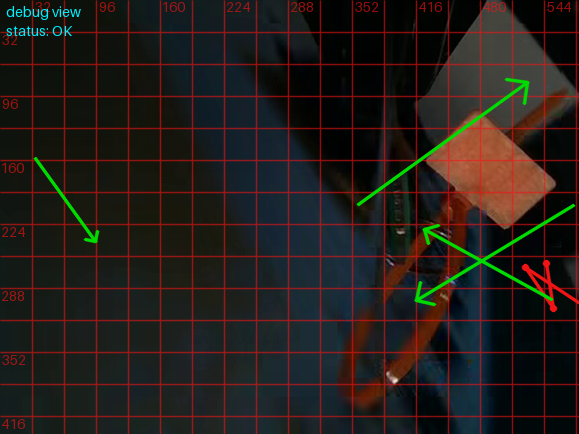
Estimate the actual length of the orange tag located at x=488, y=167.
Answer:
4.5 centimeters
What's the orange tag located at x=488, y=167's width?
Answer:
3.0 centimeters
